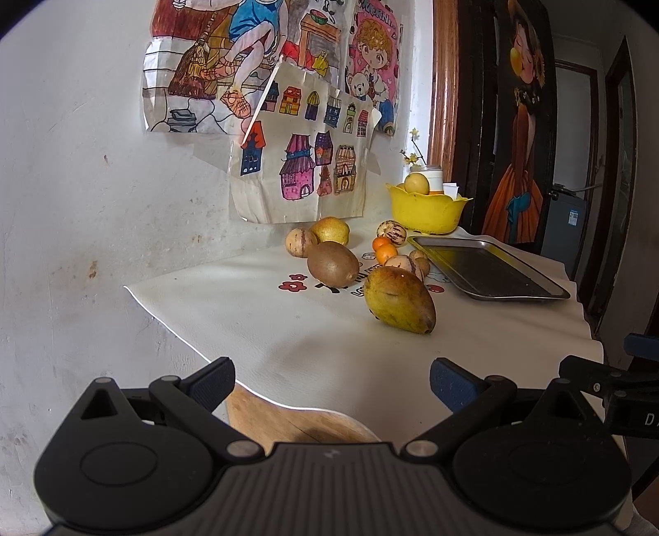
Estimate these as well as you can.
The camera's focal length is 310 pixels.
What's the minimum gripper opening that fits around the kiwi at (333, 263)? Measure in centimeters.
Around 6.2 centimeters across.
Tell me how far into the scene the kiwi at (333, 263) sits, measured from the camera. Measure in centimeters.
The kiwi at (333, 263) sits about 34.2 centimeters away.
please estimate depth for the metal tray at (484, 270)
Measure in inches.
Approximately 18.4 inches.
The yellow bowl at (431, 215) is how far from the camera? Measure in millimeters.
Maybe 647 millimeters.
